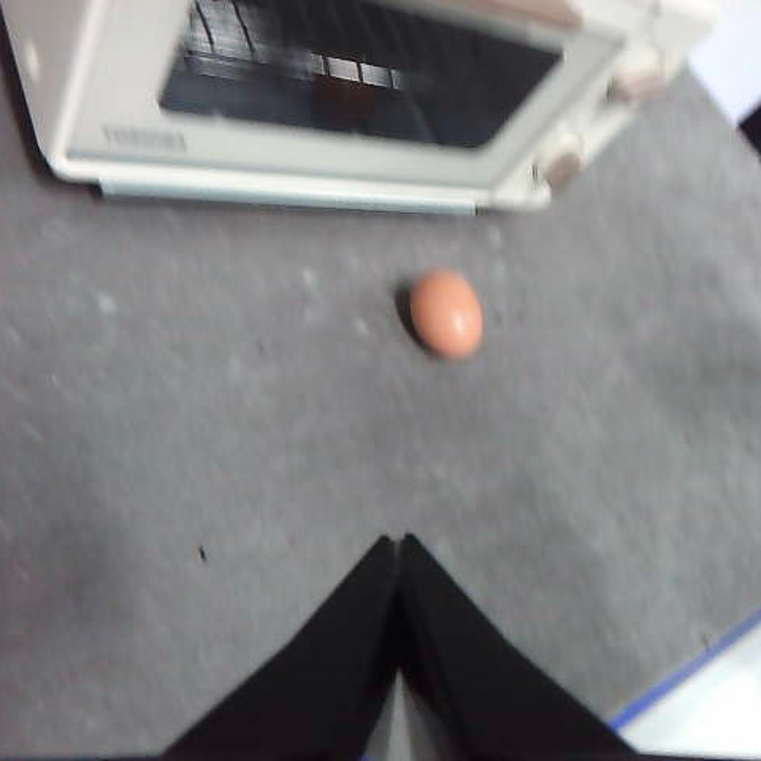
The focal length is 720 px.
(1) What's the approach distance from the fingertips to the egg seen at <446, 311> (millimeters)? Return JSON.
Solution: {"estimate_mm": 328}
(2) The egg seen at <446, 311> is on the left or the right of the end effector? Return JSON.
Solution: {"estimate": "right"}
